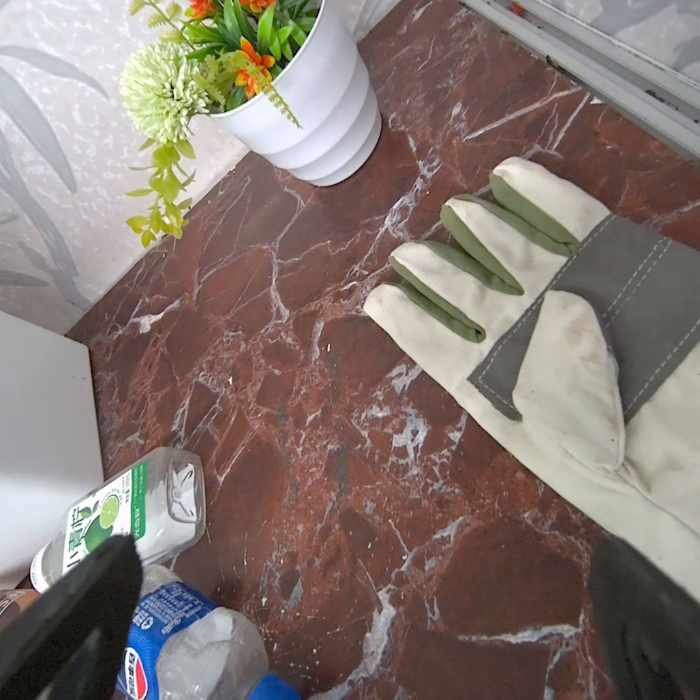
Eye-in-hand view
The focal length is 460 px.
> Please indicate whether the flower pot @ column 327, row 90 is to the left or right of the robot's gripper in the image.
Left
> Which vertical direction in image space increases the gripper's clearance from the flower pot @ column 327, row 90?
Down
